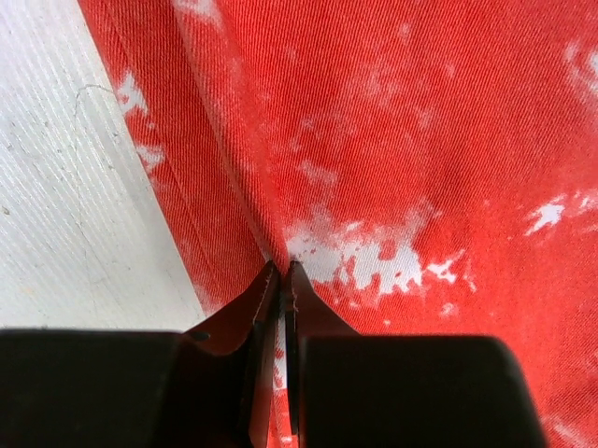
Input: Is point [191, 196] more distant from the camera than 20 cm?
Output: no
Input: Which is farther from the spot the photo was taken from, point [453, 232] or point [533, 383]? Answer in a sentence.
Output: Point [533, 383], it's more distant.
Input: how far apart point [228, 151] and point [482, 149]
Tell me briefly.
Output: Just about 9.0 cm.
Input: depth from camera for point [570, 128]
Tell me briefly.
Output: 12.6 cm, roughly.
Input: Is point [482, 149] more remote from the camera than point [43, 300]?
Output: no
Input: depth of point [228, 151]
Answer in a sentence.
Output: It's 12.4 cm away.
